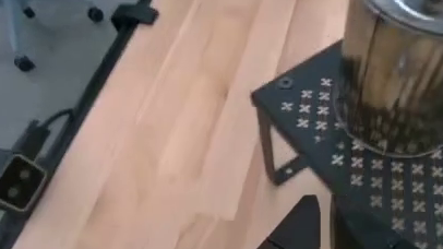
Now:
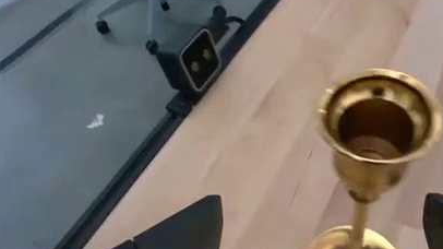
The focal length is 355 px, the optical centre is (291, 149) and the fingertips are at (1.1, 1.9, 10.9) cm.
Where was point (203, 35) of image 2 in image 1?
[15, 161]
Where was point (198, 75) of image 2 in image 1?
[18, 198]
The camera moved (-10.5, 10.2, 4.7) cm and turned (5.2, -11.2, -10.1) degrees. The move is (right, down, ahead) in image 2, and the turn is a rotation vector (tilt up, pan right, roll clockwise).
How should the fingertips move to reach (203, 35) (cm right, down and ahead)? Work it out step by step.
In image 1: (15, 161)
Lens distortion: small
Corrected for the turn = (15, 161) rotated by (-5.2, 11.2, 10.1) degrees = (111, 153)
Parallax in y = 153 - 35 = 118 px
Pixels from centre = 153 - 149 = 4 px
Depth = (focal length * move down - pixels from centre * move ahead) / parallax = (355 * 10.2 - 4 * 4.7) / 118 = (3621 - 18.8) / 118 = 3602.2 / 118 = 30.5 cm
Right of the camera = (x - centre x) * depth / focal length = (203 - 291) * 30.5 / 355 = -7.6 cm
Down from the camera = (y - centre y) * depth / focal length = (35 - 149) * 30.5 / 355 = -9.8 cm
Offset = (right, down, depth) - fingertips = (-7.6, -9.8, 30.5) - (1.1, 1.9, 10.9) = (-8.7, -11.7, 19.6) cm
Would closing now pinch that exact spot? no
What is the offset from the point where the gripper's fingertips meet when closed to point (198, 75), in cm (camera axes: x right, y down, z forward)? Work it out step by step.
In image 1: (18, 198)
Lens distortion: small
Corrected for the turn = (18, 198) rotated by (-5.2, 11.2, 10.1) degrees = (107, 185)
Parallax in y = 185 - 75 = 110 px
Pixels from centre = 185 - 149 = 36 px
Depth = (focal length * move down - pixels from centre * move ahead) / parallax = (355 * 10.2 - 36 * 4.7) / 110 = (3621 - 169.2) / 110 = 3451.8 / 110 = 31.4 cm
Right of the camera = (x - centre x) * depth / focal length = (198 - 291) * 31.4 / 355 = -8.2 cm
Down from the camera = (y - centre y) * depth / focal length = (75 - 149) * 31.4 / 355 = -6.5 cm
Offset = (right, down, depth) - fingertips = (-8.2, -6.5, 31.4) - (1.1, 1.9, 10.9) = (-9.3, -8.4, 20.5) cm
Would closing now pinch that exact spot? no
